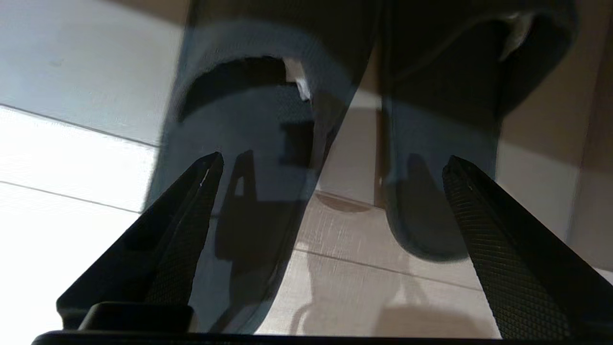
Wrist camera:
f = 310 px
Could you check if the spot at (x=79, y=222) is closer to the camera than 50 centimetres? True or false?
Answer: True
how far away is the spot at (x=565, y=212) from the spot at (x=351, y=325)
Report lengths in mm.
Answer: 206 millimetres
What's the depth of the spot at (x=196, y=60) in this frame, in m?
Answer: 0.184 metres
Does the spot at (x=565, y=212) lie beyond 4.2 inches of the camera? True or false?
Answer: True
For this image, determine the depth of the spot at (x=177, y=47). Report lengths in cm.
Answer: 18.7 centimetres
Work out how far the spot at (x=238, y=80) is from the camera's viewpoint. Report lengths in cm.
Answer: 19.0 centimetres
